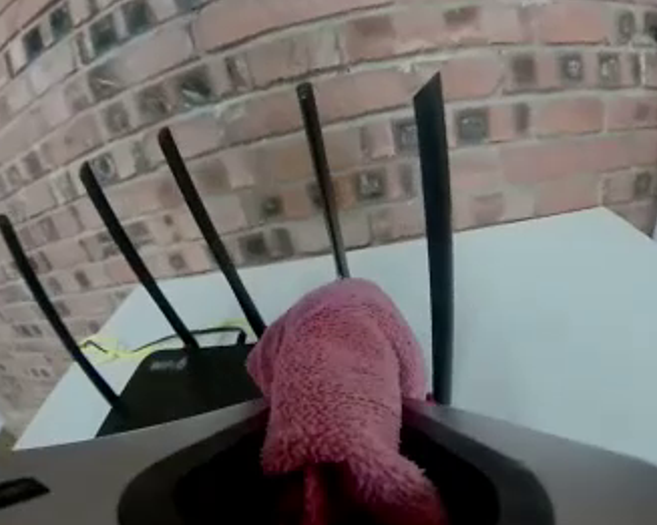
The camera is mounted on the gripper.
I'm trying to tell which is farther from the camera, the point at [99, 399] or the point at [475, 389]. As for the point at [99, 399] and the point at [475, 389], the farther away is the point at [99, 399].
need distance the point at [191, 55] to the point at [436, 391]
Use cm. The point at [191, 55] and the point at [436, 391] sit about 45.0 centimetres from each other.
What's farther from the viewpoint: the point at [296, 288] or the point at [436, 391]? For the point at [296, 288] versus the point at [436, 391], the deeper object is the point at [296, 288].
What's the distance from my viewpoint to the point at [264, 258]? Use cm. Relative to the camera, the point at [264, 258] sits at a depth of 47.6 centimetres.
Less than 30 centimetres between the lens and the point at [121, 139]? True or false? False
